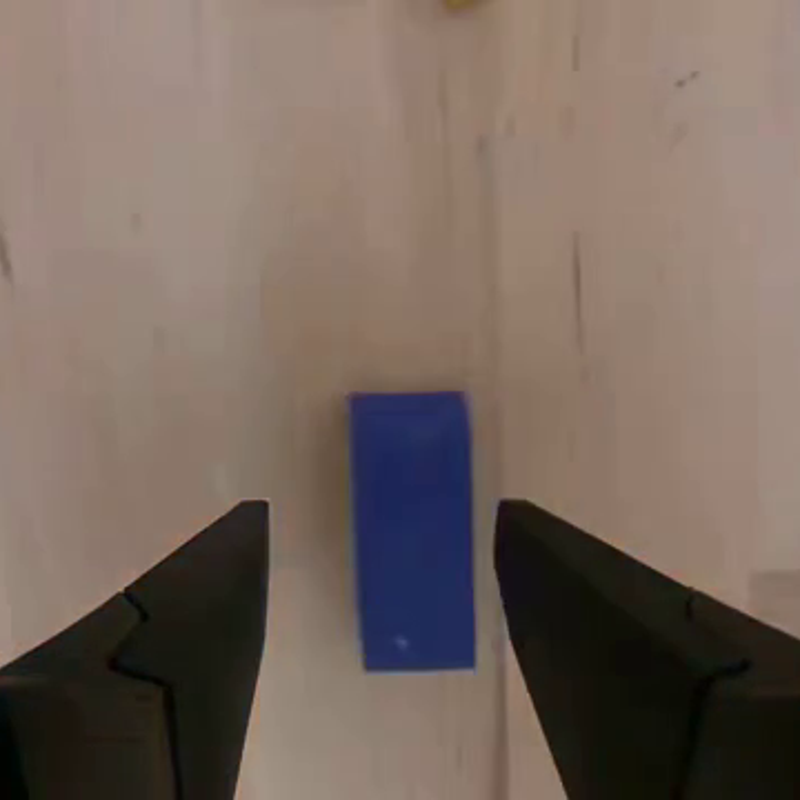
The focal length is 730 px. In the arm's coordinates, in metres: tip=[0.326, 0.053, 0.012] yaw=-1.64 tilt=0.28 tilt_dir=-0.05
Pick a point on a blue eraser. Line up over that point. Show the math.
Blue eraser: at (412, 485)
Where the gripper would land: (387, 503)
Error right in the picture ~ 0.004 m
Error up in the picture ~ 0.002 m
Picture right, in the arm's axes = (cos(yaw), sin(yaw)) = (cos(-1.64), sin(-1.64)) = (-0.069, -0.998)
Picture up, in the arm's axes = (-sin(yaw), cos(yaw)) = (0.998, -0.069)
Move = error right * picture right + error up * picture up = 0.004 * (-0.069, -0.998) + 0.002 * (0.998, -0.069) = (0.002, -0.004) m
Goal = tip + move = (0.326, 0.053) + (0.002, -0.004) = (0.328, 0.049) m
Distance to move = sqrt(0.002**2 + (-0.004)**2) = 0.004 m
Lined up before moving (within 0.02 m)? 0.004 < 0.02, so yes
